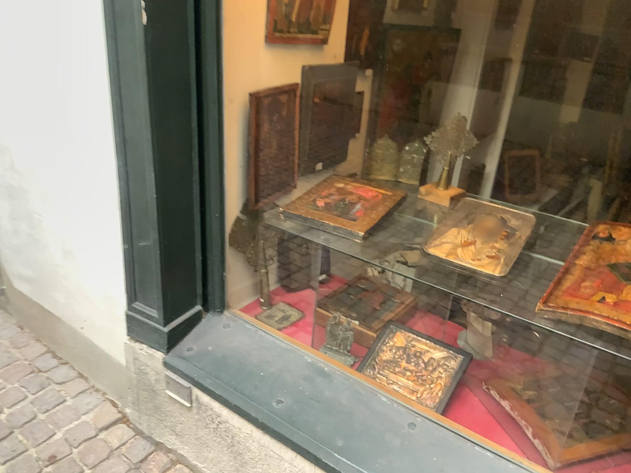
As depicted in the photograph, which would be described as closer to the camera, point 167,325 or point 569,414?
point 569,414

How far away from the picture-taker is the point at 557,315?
1114 mm

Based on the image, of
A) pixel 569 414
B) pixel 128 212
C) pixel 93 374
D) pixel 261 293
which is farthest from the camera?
pixel 93 374

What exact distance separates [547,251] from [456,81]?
0.40 metres

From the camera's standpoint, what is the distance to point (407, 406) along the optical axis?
1.40m

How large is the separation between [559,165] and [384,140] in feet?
1.29

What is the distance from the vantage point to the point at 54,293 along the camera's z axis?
7.05 feet

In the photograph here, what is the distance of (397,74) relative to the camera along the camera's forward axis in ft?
3.78

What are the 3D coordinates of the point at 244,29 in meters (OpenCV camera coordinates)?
(-0.18, -0.57, 1.45)

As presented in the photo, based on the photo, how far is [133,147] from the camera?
148cm

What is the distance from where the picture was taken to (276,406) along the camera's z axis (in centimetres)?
144

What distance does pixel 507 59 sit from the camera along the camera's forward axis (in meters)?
1.00

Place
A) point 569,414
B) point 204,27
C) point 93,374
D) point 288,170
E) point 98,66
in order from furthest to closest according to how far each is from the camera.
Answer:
1. point 93,374
2. point 288,170
3. point 98,66
4. point 204,27
5. point 569,414

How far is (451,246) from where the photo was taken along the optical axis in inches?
55.2

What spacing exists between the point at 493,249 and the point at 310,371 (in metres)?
0.62

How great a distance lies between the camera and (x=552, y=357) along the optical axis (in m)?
1.13

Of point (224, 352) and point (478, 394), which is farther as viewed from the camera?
point (224, 352)

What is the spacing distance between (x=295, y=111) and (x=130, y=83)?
0.52 m

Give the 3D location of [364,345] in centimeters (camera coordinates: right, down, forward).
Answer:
(17, 33, 163)

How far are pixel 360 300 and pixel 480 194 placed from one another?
2.74 feet

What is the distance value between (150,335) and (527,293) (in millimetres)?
1127

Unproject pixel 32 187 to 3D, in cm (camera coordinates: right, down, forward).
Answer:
(-105, -19, 198)

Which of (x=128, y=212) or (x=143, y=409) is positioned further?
(x=143, y=409)
